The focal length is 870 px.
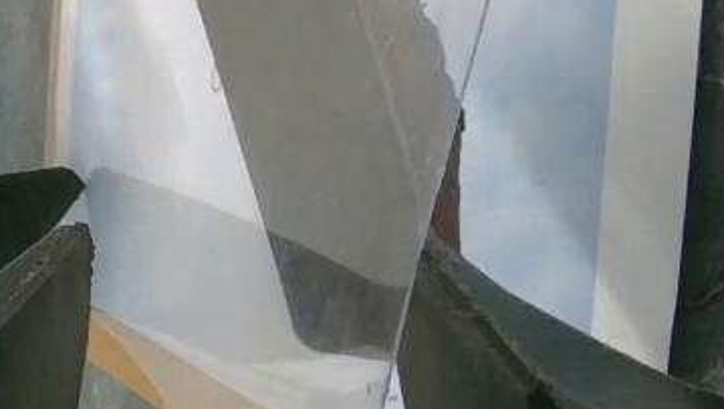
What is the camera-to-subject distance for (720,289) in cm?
15.0

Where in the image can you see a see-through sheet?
(265, 363)

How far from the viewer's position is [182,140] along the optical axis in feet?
0.933

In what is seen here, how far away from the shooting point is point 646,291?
15.4 centimetres

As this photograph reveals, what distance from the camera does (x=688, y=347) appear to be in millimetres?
155

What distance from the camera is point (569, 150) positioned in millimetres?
166

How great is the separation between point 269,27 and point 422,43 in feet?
0.209

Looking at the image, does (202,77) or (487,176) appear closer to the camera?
(487,176)

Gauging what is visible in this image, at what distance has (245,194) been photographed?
0.832 feet

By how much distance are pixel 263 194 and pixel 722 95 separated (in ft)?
0.428

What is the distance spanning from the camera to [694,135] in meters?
0.153

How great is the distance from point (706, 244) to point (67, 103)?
0.290 m

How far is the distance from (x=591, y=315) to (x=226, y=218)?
0.129 metres

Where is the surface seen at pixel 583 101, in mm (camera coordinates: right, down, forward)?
(39, -19, 163)

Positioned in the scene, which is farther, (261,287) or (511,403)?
(261,287)

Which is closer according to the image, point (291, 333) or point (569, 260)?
point (569, 260)

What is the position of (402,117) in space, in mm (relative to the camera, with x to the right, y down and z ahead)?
(8, -20, 201)

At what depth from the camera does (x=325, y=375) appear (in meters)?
0.223
